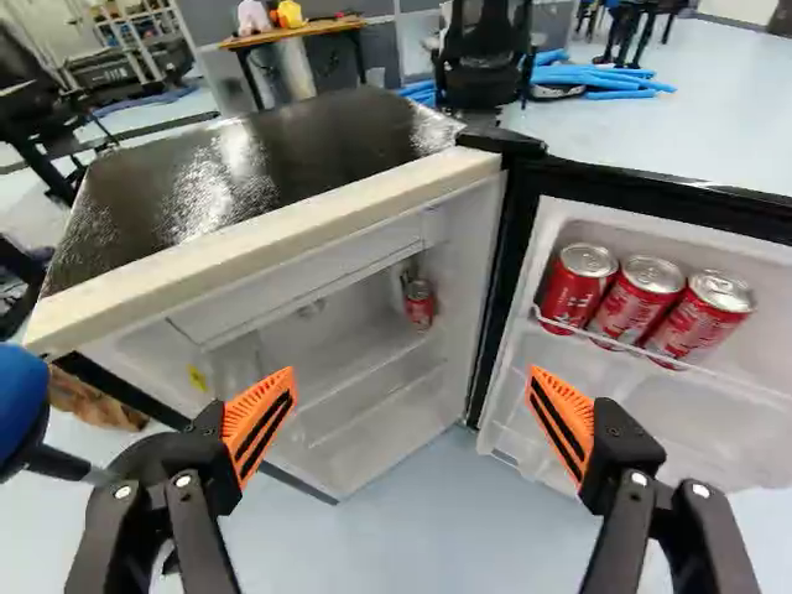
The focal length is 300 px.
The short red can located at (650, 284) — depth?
0.277 meters.

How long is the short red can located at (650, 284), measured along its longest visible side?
0.094 meters end to end.

